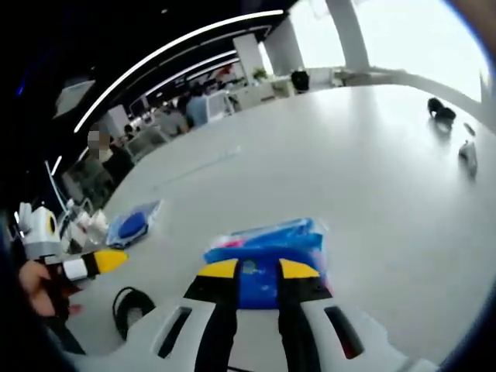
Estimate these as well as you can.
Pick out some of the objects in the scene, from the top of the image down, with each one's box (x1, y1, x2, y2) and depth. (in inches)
- green potted plant: [252, 67, 267, 82]; 112.9 in
- black office chair: [291, 71, 309, 94]; 71.6 in
- blue plastic package: [106, 200, 162, 249]; 12.3 in

